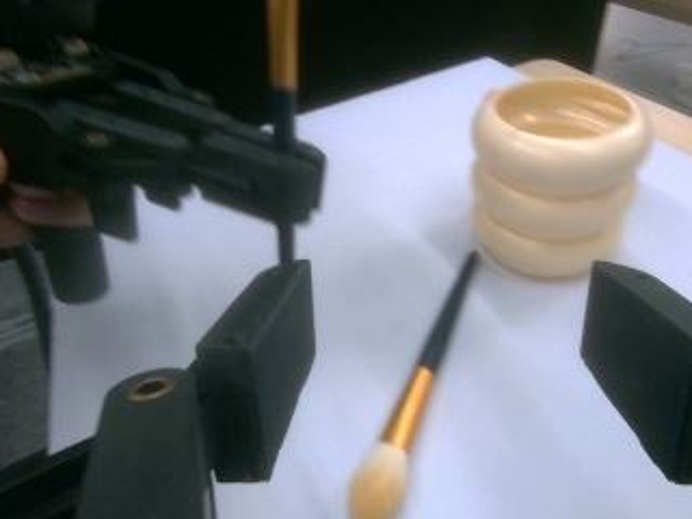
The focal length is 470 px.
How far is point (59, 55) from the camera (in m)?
0.179
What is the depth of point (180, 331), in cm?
29.7
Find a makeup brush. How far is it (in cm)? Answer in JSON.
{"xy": [379, 481], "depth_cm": 20.5}
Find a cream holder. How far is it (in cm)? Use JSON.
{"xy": [589, 154], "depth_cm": 24.3}
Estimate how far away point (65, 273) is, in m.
0.222
